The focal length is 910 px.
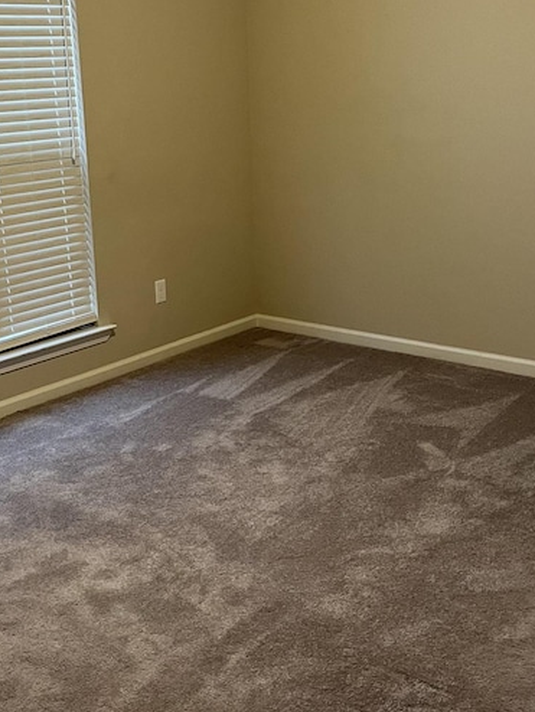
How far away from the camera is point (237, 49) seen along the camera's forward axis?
4705 millimetres

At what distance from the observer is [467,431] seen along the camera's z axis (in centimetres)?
359

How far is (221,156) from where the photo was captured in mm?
4726

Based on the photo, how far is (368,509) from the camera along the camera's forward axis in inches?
118

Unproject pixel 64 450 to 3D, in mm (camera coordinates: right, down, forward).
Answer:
(-785, 362, 3522)

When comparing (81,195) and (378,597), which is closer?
(378,597)

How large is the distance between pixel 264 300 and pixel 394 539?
2.48 meters

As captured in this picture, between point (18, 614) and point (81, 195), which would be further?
point (81, 195)

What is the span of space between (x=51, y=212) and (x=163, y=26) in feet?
3.61

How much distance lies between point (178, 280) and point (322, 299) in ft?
2.56

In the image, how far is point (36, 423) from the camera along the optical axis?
150 inches

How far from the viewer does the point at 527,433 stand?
11.7ft

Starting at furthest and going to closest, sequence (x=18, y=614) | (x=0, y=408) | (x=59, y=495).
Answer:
(x=0, y=408) → (x=59, y=495) → (x=18, y=614)

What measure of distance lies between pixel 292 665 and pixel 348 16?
3180 millimetres

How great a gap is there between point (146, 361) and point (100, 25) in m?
1.61

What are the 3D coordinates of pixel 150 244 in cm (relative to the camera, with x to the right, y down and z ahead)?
(-57, -55, 443)

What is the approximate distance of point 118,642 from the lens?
2342mm

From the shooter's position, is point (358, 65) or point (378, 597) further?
point (358, 65)

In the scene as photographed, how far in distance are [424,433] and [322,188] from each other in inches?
63.7

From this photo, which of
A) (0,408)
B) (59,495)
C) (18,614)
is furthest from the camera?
(0,408)

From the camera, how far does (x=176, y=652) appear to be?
230 centimetres

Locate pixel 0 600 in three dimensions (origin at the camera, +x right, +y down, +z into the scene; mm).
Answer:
(-736, 670, 2542)

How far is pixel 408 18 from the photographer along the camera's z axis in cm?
413
